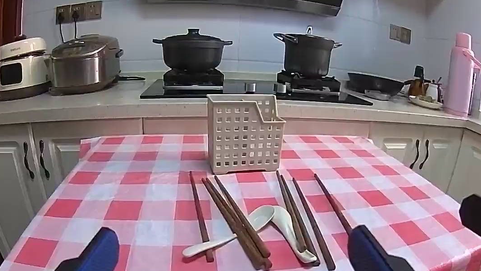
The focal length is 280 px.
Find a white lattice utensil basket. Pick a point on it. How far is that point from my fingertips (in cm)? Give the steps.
Where the fingertips would meet: pixel (232, 224), depth ≈ 13.1 cm
White lattice utensil basket: pixel (246, 129), depth ≈ 53.7 cm
Ahead = object depth − fingertip depth = 53.7 − 13.1 = 40.6 cm
Right of the fingertips ≈ 2.5 cm
Down from the fingertips ≈ -7.9 cm
Straight-line distance = √(ahead² + right² + down²) = √(40.6² + 2.5² + (-7.9)²) = 41.4 cm
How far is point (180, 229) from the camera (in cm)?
38.4
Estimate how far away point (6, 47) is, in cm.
76.6
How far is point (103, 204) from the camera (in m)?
0.429
